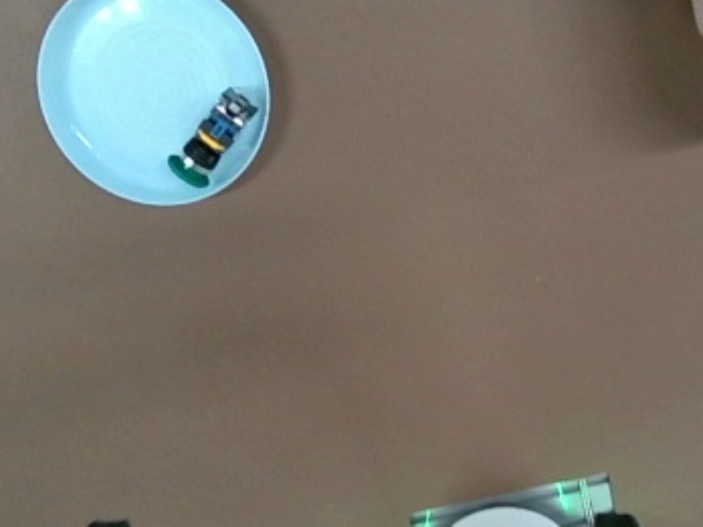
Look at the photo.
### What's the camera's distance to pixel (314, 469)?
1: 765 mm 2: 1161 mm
1: 765 mm

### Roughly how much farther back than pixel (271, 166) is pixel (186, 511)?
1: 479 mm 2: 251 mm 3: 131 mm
3: 131 mm

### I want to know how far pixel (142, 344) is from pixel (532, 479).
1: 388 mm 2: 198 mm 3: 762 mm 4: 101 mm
1: 388 mm

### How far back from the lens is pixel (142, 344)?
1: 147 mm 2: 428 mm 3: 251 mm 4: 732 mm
4: 732 mm

